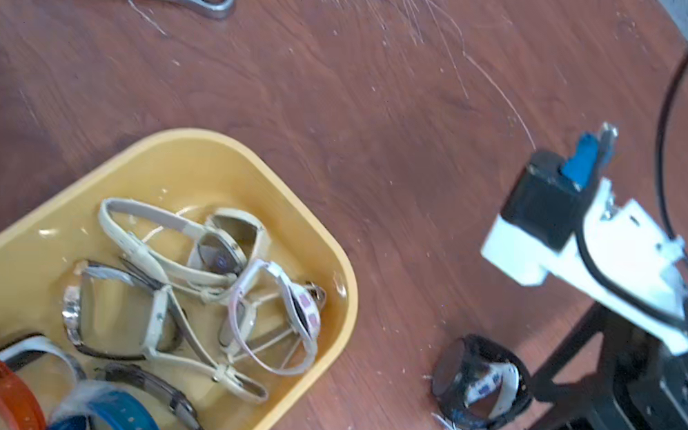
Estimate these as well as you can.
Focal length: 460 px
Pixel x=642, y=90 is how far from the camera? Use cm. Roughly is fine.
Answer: 46 cm
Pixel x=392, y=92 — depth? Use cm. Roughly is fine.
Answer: 41 cm
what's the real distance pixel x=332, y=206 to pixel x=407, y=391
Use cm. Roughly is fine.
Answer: 14 cm
